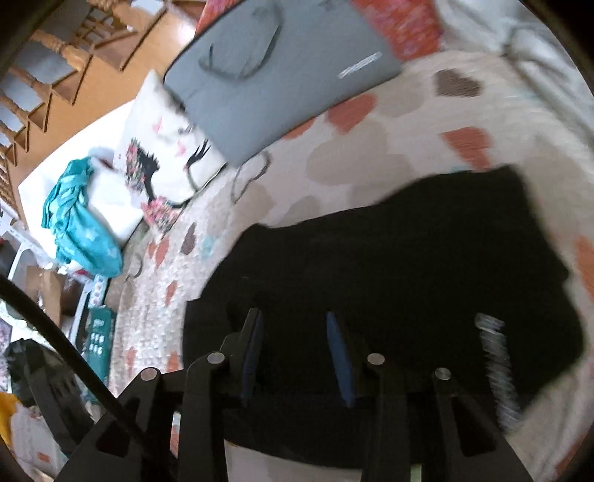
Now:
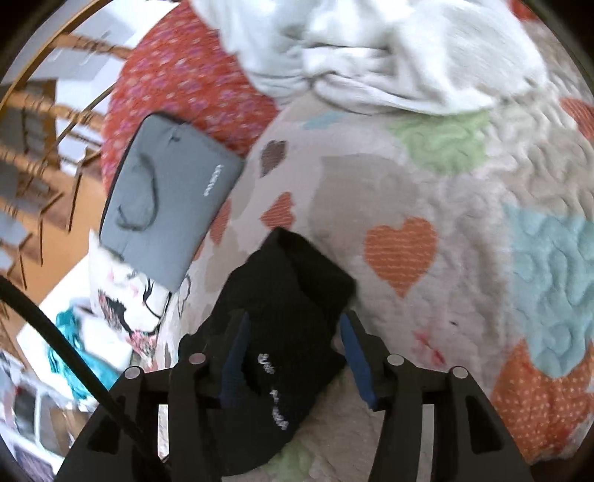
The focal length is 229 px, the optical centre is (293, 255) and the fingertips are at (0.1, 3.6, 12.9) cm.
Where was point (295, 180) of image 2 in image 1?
[496, 125]
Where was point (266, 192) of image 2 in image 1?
[449, 113]
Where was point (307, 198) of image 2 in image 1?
[515, 154]
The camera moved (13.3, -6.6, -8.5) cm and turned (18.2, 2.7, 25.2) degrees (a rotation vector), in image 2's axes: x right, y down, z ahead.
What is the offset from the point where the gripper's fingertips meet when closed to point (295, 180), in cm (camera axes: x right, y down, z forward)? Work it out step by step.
In image 1: (496, 125)
Lens distortion: too large to triangulate
Depth by eye ≈ 27.6 cm
Right of the camera ≈ 0.3 cm
Down from the camera ≈ -9.4 cm
From the fingertips = (right, down, depth) - fingertips = (0.3, -9.4, 27.6) - (0.1, 3.6, 12.9) = (0.2, -13.0, 14.7) cm
Between the fingers? no
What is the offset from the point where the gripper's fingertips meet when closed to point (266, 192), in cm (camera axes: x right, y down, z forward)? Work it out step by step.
In image 1: (449, 113)
Lens distortion: too large to triangulate
Depth by eye ≈ 32.1 cm
Right of the camera ≈ -3.9 cm
Down from the camera ≈ -9.1 cm
From the fingertips = (right, down, depth) - fingertips = (-3.9, -9.1, 32.1) - (0.1, 3.6, 12.9) = (-4.0, -12.7, 19.2) cm
Between the fingers? no
